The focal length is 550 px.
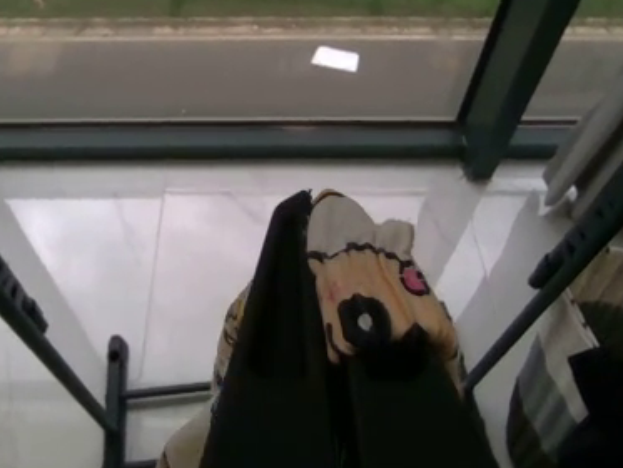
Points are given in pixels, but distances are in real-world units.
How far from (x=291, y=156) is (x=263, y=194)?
0.466 feet

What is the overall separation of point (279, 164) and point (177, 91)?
0.328 m

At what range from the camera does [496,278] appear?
134.5 cm

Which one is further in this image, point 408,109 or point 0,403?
point 408,109

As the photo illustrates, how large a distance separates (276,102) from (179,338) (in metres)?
0.662

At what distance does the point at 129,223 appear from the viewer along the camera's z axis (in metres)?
1.323

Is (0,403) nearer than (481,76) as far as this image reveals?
Yes

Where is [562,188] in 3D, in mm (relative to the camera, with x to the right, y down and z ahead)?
(627, -116, 1424)

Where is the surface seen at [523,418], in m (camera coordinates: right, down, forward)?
(0.376, 0.331, 1.010)

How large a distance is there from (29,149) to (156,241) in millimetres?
437

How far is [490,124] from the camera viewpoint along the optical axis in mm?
1391

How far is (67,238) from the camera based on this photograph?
1.286 meters

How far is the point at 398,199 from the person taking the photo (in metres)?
1.439

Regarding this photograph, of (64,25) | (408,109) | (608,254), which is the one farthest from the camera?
(408,109)

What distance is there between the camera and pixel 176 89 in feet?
4.505

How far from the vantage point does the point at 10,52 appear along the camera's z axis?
1246 millimetres

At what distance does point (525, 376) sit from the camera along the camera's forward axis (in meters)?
1.007

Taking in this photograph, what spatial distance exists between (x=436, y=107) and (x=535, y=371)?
2.617 feet

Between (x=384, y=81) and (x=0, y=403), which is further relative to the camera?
(x=384, y=81)

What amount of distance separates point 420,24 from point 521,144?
0.447 m

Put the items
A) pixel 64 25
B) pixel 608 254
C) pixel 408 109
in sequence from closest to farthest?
pixel 608 254 → pixel 64 25 → pixel 408 109

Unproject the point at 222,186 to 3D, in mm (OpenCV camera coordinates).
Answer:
(-235, -124, 1407)

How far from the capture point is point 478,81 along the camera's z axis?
1.439 metres
